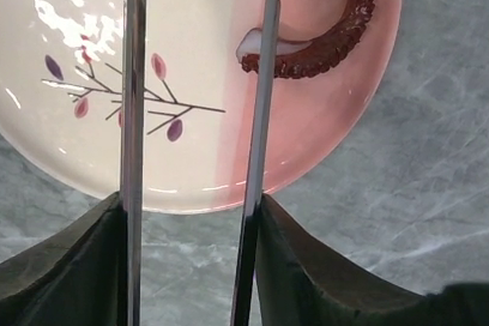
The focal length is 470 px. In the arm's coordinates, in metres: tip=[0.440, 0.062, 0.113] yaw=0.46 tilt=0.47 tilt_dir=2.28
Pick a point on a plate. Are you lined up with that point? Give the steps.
Plate: pixel (18, 2)
Going straight down, the gripper lands at: (220, 106)
Offset right in the picture ~ -0.096 m
Offset up in the picture ~ 0.049 m
Picture right, in the arm's axes = (cos(yaw), sin(yaw)) = (cos(0.46), sin(0.46)) = (0.896, 0.444)
Picture up, in the arm's axes = (-sin(yaw), cos(yaw)) = (-0.444, 0.896)
Move = offset right * picture right + offset up * picture up = -0.096 * (0.896, 0.444) + 0.049 * (-0.444, 0.896) = (-0.108, 0.001) m
New position = tip + move = (0.440, 0.062) + (-0.108, 0.001) = (0.332, 0.063) m
Distance to move = sqrt((-0.108)**2 + 0.001**2) = 0.108 m
Lined up (within 0.02 m)? 0.108 >= 0.02, so no
